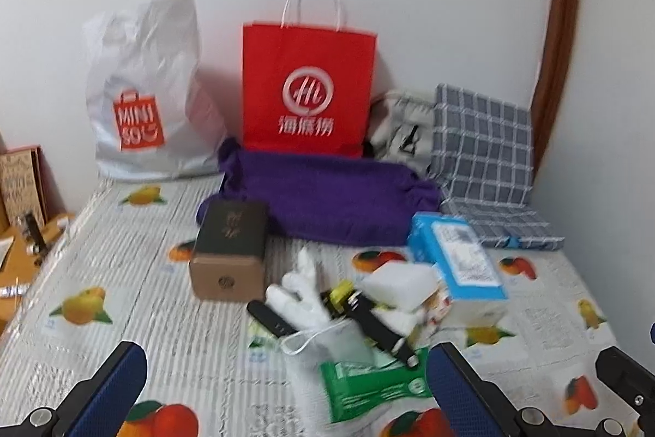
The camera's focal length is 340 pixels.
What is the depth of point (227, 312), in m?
0.37
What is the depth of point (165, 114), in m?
0.47
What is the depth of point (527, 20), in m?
0.50
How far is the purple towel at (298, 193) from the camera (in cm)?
54.5
